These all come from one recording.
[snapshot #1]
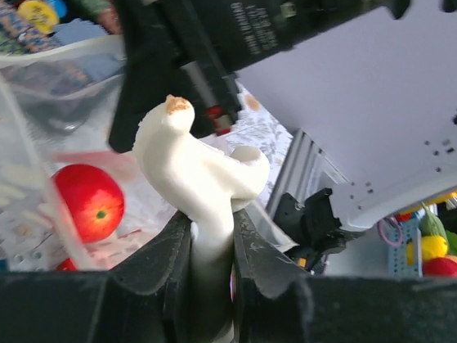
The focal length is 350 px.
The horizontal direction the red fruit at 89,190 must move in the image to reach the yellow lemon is right.
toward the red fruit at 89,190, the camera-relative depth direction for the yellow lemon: closer
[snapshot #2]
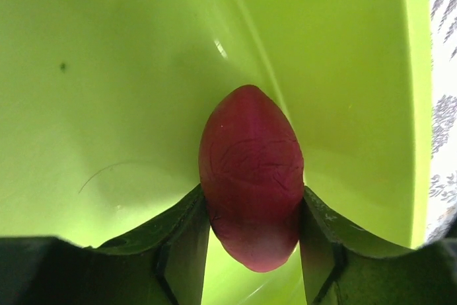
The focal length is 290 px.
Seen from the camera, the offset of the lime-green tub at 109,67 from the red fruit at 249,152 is 5.4cm left, 3.3cm up and 0.1cm back.
